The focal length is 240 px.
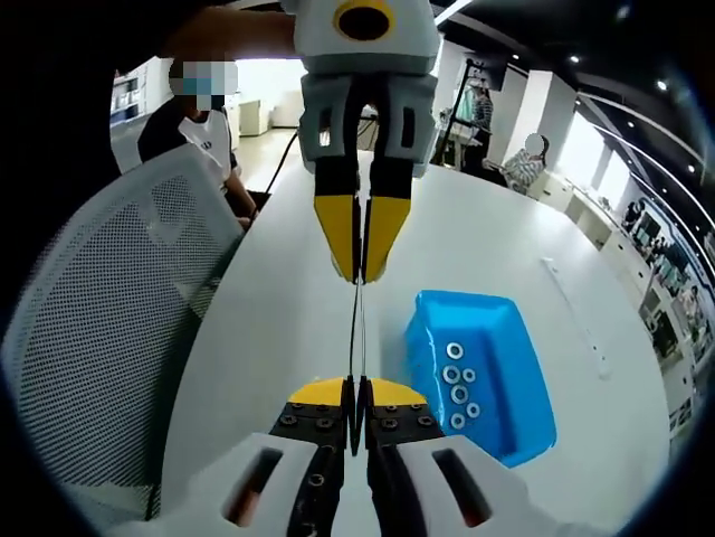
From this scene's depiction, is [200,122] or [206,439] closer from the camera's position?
[206,439]

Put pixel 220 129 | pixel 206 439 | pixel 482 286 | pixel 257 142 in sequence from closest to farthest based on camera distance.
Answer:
pixel 206 439 < pixel 482 286 < pixel 220 129 < pixel 257 142

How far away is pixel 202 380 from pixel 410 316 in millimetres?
223

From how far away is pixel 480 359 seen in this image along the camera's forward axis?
0.724 ft

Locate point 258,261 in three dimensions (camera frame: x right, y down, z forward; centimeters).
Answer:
(-12.6, -1.5, 27.7)

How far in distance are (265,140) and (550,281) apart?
400.8 centimetres

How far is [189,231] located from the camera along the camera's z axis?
226 mm

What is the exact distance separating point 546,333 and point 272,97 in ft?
15.658

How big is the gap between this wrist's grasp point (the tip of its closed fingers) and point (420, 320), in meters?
0.089

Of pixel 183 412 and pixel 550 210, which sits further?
pixel 550 210

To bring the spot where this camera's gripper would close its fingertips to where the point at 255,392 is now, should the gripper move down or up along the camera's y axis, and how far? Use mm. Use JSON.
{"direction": "down", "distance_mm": 39}

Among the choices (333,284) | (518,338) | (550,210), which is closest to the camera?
(518,338)

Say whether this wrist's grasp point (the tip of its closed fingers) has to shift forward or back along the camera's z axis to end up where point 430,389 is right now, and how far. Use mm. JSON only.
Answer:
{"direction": "forward", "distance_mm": 33}

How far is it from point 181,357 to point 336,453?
0.236 meters

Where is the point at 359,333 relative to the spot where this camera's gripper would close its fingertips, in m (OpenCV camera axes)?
(-0.005, -0.002, 0.104)

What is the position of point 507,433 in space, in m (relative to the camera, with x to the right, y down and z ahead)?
(0.146, 0.157, 0.158)

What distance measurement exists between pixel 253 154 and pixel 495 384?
3.291 m

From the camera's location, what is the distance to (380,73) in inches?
3.98

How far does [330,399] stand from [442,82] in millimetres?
4220

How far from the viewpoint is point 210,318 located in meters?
0.208

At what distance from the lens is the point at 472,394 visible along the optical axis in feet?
0.626

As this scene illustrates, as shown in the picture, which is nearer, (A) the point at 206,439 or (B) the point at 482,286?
(A) the point at 206,439

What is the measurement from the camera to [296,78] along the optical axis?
2.991m

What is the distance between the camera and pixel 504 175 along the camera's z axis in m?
1.866

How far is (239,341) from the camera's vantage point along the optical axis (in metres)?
0.198

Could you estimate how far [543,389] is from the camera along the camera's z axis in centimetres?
14.6

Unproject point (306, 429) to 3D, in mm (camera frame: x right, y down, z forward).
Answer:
(-17, 51, 64)
